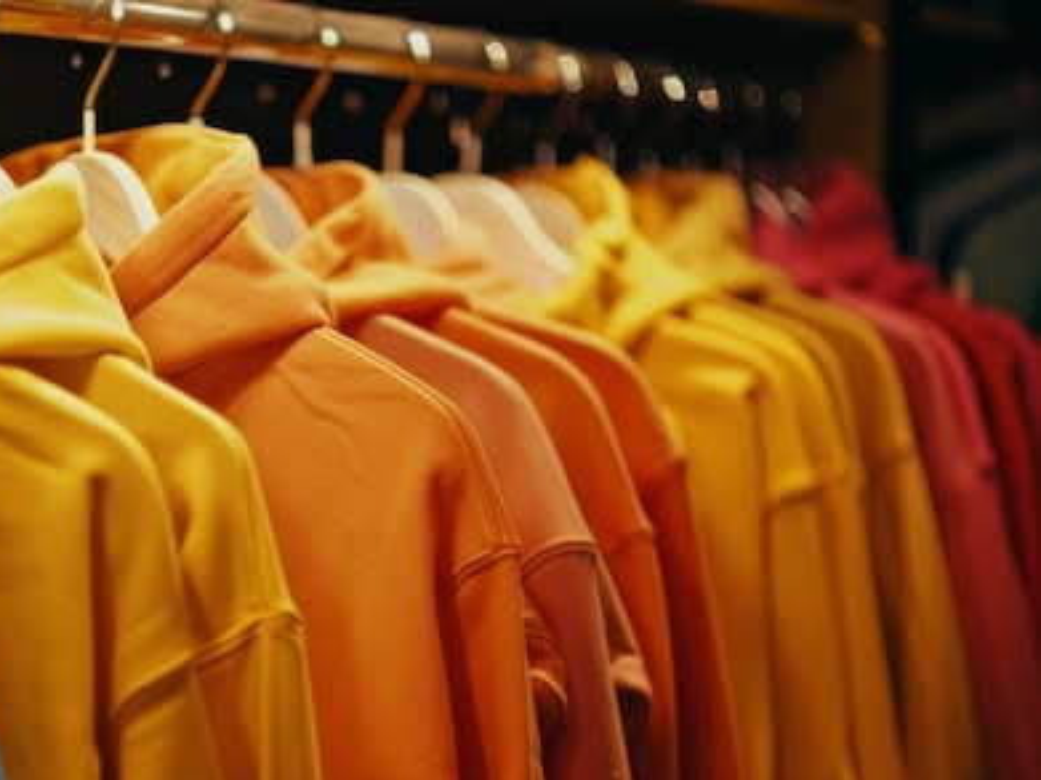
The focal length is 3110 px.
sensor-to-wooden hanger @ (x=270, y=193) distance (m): 2.34
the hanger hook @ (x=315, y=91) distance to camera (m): 2.48
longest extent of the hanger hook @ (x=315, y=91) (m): 0.11
